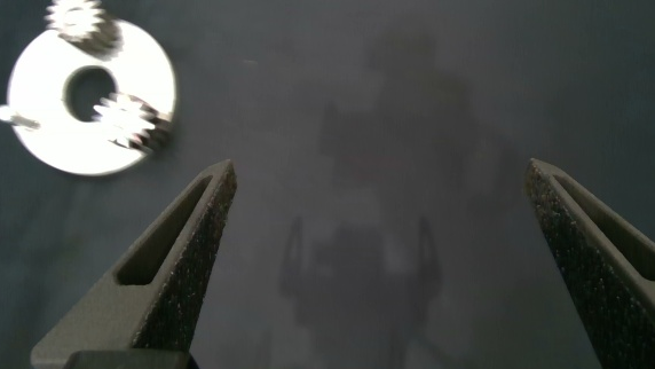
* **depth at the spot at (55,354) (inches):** 3
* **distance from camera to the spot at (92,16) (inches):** 12
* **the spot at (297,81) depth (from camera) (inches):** 13
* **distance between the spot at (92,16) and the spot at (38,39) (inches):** 3
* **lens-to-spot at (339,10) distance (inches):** 13
